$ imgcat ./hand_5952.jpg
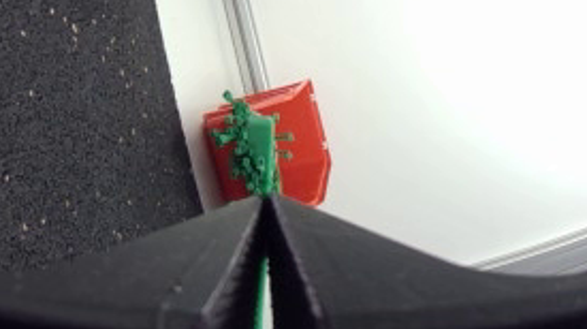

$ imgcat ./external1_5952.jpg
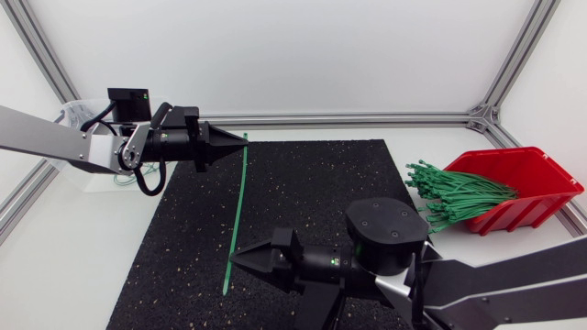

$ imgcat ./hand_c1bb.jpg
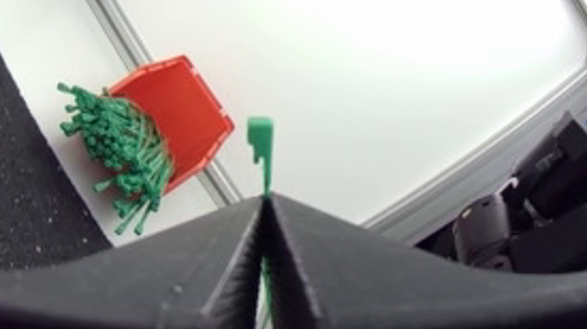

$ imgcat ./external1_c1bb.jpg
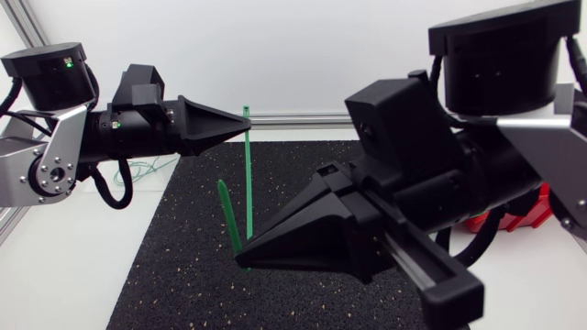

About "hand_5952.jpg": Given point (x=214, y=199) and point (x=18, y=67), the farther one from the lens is point (x=214, y=199).
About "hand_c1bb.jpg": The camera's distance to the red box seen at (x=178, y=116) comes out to 72.0 cm.
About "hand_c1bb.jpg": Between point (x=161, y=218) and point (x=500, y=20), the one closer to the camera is point (x=161, y=218).
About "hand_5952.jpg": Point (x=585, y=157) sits 81.8 cm from the camera.
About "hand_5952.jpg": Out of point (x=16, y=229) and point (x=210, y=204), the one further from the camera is point (x=210, y=204).
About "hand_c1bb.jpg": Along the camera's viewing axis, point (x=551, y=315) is 4.2 cm out.
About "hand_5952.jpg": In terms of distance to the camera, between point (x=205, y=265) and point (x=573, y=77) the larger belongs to point (x=573, y=77).
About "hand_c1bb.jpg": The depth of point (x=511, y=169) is 80.4 cm.
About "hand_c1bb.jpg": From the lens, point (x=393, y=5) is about 79.3 cm away.
